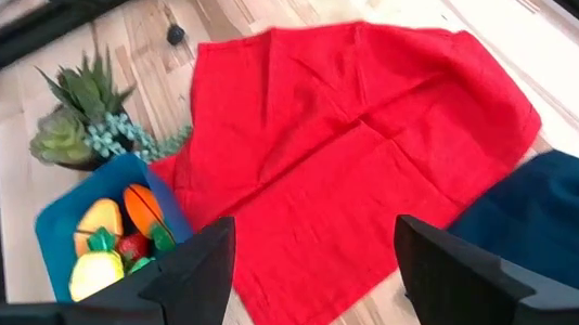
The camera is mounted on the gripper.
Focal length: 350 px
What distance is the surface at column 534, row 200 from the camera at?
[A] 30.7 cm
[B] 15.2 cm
A
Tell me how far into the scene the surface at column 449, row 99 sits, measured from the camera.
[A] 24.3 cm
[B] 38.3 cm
B
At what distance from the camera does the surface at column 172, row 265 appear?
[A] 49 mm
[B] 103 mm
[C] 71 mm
C
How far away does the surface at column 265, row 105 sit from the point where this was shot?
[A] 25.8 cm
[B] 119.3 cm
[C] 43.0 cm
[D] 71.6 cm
C
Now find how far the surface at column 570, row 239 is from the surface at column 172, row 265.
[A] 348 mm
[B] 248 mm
A
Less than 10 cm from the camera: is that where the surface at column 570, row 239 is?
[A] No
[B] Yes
A
